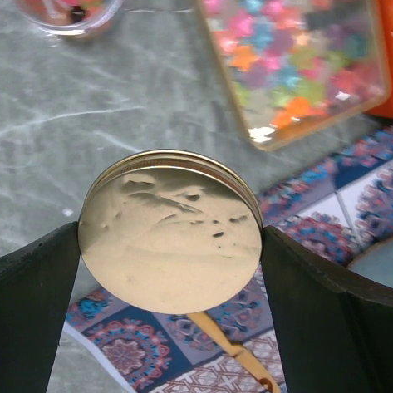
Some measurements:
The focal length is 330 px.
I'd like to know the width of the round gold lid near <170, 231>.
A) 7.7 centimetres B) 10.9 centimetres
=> A)
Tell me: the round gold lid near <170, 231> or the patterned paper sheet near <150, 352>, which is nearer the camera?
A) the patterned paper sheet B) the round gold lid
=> B)
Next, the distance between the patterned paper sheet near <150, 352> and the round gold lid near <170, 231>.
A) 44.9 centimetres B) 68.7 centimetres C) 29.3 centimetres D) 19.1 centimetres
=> C)
